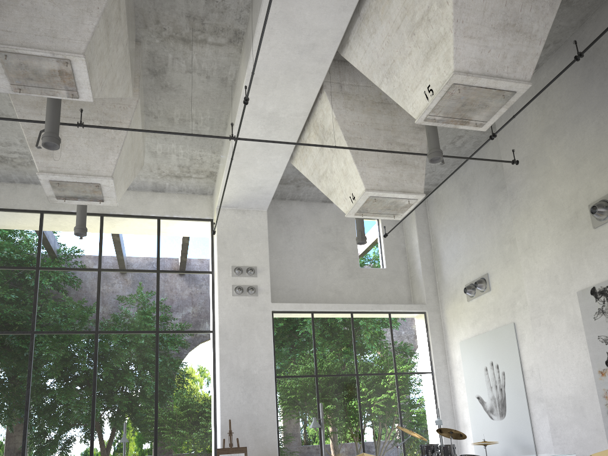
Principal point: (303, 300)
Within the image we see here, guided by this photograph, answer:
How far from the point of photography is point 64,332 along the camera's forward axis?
13114mm

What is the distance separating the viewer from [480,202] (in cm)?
1334

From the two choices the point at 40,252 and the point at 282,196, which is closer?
the point at 40,252

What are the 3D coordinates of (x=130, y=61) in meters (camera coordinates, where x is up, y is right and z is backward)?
(3.54, -2.57, -7.72)

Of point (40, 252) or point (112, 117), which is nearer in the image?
point (112, 117)

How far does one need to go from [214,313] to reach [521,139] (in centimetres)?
861

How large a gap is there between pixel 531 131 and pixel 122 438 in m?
10.8

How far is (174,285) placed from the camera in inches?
1308

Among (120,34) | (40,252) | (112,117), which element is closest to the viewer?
(120,34)

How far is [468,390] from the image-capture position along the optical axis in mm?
13714

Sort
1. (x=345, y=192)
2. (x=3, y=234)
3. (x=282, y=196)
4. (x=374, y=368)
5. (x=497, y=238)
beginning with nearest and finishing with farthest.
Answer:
1. (x=345, y=192)
2. (x=497, y=238)
3. (x=282, y=196)
4. (x=3, y=234)
5. (x=374, y=368)

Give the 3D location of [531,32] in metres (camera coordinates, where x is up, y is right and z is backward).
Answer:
(3.47, 2.94, -6.75)

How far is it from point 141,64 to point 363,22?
4.02 m

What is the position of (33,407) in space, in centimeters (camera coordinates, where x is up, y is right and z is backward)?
(-483, -1226, -2364)

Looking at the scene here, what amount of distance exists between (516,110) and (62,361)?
21.4m

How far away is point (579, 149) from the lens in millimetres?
9569

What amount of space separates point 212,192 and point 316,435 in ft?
158

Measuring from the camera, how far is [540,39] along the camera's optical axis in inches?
268

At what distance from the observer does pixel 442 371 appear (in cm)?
1464

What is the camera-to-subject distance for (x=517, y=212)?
1124 cm

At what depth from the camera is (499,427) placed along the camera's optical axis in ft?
40.7

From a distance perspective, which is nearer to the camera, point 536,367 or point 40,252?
point 536,367

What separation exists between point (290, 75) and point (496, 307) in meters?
7.27
